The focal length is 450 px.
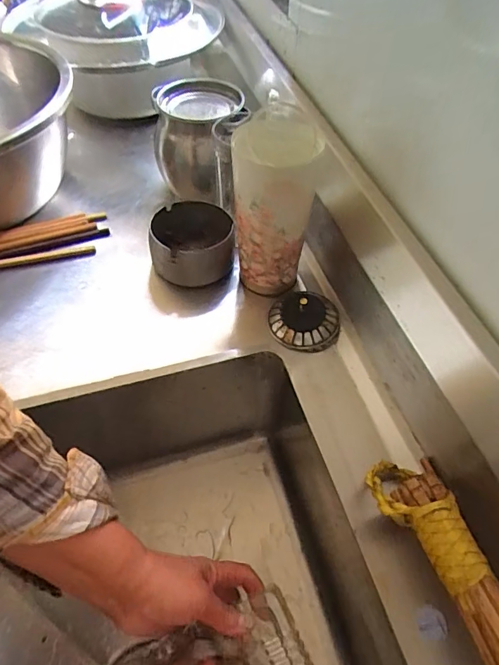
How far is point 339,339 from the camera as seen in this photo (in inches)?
18.38

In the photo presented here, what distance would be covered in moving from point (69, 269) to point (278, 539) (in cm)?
40.5

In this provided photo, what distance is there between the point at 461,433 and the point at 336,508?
258mm

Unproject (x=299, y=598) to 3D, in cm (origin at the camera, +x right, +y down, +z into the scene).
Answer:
(5.6, 29.5, 49.6)

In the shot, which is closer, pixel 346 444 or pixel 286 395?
pixel 346 444

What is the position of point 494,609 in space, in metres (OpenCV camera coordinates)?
(0.151, 0.171, 0.276)

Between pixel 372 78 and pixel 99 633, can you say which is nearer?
pixel 99 633

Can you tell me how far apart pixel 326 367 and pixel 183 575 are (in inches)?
9.07

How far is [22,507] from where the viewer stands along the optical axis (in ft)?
1.060

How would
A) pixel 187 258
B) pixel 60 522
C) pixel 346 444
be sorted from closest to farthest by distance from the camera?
pixel 60 522
pixel 346 444
pixel 187 258

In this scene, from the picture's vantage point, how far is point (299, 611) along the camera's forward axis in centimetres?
48.8

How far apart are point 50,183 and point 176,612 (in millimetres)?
557

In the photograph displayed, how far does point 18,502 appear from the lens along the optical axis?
322 mm

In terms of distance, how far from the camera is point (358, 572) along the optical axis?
0.519 m

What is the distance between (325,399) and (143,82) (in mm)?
525

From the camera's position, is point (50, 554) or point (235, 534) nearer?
point (50, 554)

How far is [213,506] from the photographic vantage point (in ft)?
1.827

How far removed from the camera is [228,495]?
0.568m

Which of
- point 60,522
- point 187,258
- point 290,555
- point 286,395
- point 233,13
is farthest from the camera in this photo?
point 233,13

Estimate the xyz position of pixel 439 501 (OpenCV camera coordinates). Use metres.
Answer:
(0.131, 0.117, 0.309)

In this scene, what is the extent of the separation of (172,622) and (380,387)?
0.271 m

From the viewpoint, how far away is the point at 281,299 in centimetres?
49.5

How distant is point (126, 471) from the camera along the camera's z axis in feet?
1.847
